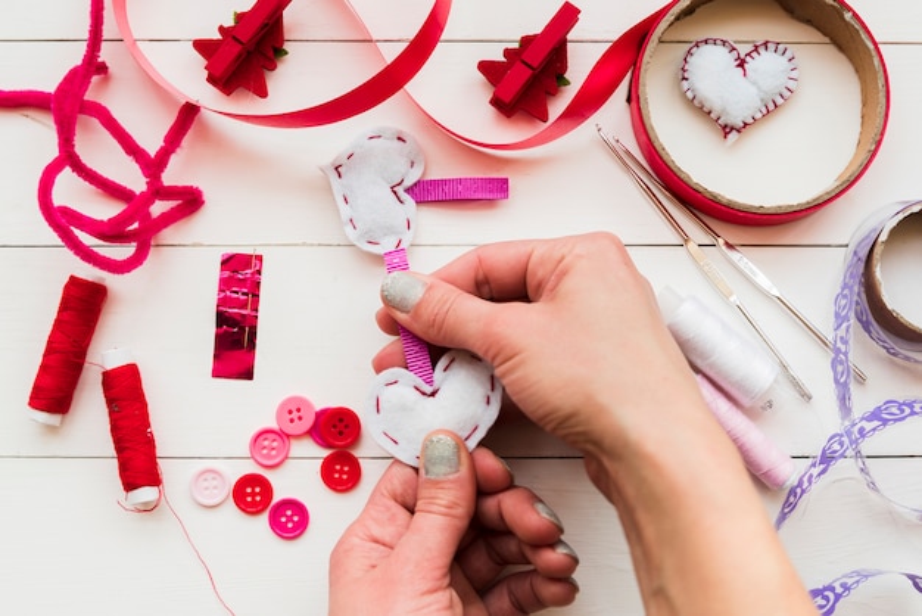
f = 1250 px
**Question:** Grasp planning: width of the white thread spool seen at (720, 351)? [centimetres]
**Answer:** 2.0 cm

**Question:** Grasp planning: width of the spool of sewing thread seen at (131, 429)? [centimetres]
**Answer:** 1.4 cm

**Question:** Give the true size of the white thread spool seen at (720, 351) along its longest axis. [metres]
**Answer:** 0.058 m

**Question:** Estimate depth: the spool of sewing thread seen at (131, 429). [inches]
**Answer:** 18.1 in

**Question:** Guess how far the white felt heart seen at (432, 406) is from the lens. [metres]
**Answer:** 0.440 m

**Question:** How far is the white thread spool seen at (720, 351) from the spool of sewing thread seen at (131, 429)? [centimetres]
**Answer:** 21.7 cm

